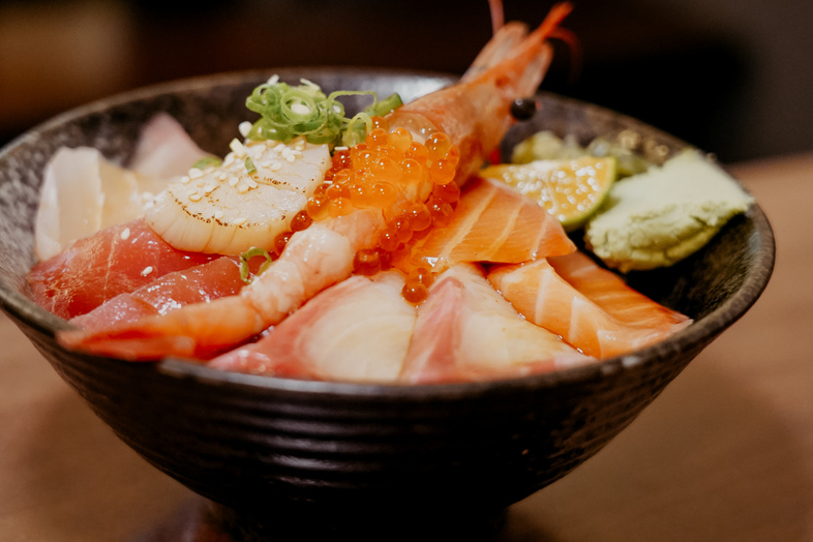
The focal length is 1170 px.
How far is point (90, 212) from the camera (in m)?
0.304
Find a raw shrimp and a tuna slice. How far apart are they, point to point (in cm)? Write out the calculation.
Raw shrimp: pixel (359, 228), depth ~ 26.6 cm
Tuna slice: pixel (104, 269), depth ~ 27.4 cm
Gap across the image ~ 6.0 cm
Depth gap = 27.4 - 26.6 = 0.8 cm
Distance = sqrt(gap across the image**2 + depth gap**2) = sqrt(6.0**2 + 0.8**2) = 6.1 cm
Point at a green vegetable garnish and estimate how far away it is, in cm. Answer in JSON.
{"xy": [310, 114], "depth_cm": 29.0}
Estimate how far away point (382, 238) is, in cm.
27.2
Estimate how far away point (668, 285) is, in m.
0.295
